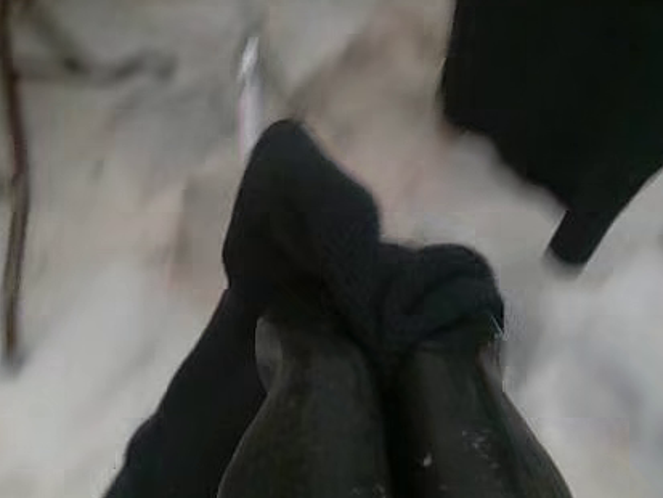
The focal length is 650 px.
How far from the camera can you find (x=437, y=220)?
100.4cm

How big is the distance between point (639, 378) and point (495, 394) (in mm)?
895

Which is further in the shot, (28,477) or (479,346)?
(28,477)

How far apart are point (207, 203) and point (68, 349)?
0.307 m

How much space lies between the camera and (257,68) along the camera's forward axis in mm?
742

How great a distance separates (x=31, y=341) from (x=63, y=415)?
0.123 m

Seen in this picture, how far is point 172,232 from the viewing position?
978 mm

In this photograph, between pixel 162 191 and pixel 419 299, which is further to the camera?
pixel 162 191

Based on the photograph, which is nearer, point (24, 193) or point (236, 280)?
point (236, 280)

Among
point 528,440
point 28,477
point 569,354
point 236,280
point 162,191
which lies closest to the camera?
point 528,440

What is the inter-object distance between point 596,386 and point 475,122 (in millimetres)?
381

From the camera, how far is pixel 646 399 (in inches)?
33.06

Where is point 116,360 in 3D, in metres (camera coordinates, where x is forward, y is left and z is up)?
(0.847, 0.288, -0.149)

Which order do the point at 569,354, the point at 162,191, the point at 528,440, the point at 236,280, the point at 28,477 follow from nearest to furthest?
the point at 528,440
the point at 236,280
the point at 28,477
the point at 569,354
the point at 162,191

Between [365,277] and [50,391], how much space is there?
845mm

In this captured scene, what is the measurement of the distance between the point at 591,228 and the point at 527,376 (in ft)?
0.756

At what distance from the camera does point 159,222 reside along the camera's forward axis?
38.93 inches

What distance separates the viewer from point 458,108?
841 mm

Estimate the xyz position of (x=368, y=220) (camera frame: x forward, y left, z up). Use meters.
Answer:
(0.095, -0.005, 0.004)

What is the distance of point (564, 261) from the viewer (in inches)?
31.32

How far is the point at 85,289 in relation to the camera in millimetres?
911

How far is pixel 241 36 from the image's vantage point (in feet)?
2.379

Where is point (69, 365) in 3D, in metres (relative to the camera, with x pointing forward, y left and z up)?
(0.842, 0.349, -0.155)
